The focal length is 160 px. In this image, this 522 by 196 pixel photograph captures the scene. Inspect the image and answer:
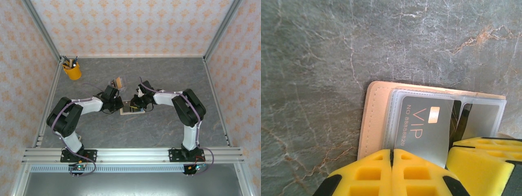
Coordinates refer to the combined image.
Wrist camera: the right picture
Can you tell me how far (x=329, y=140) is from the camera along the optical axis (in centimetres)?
7.8

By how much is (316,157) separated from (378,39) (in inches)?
2.55

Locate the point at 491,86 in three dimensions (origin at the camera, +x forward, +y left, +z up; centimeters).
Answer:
(15.1, -9.6, 1.1)

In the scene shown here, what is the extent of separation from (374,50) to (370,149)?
0.05 meters

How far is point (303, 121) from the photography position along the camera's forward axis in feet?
0.23

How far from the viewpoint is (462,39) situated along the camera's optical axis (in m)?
0.11

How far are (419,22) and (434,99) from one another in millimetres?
46

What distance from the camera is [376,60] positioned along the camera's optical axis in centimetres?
8.1

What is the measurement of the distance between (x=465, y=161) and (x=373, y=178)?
66mm

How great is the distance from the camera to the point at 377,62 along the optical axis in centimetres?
8.2

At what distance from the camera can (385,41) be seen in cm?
8.1

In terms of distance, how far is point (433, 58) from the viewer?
10.2cm

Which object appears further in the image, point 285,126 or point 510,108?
point 510,108

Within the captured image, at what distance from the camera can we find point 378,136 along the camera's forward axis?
88 millimetres

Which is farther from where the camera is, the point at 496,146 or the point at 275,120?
the point at 496,146

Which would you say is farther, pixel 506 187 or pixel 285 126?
pixel 506 187

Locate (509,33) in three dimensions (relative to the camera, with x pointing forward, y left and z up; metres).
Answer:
(0.144, -0.108, 0.059)
